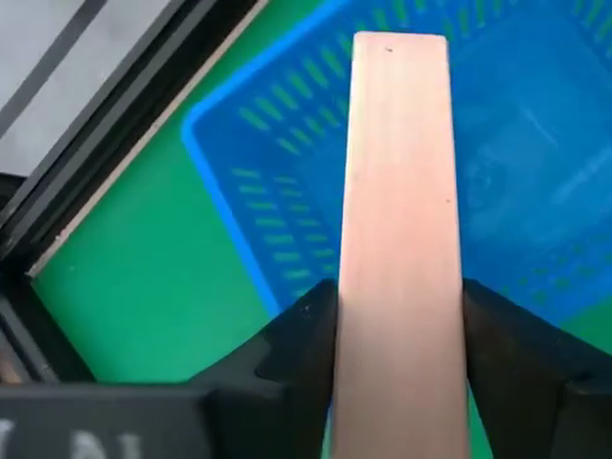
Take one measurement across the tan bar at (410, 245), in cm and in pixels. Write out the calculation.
Physical span ≈ 2.7 cm
Endpoints: (341, 245), (459, 245)
Span in pixels = 459 - 341 = 118 px
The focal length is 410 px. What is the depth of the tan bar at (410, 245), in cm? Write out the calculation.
Distance = focal length * physical span / span in pixels = 410 * 2.7 / 118 = 9.4 cm
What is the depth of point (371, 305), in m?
0.09
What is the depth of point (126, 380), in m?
0.20
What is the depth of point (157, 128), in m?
0.20
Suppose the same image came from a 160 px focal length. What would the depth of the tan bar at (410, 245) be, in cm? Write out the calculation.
Distance = focal length * physical span / span in pixels = 160 * 2.7 / 118 = 3.7 cm
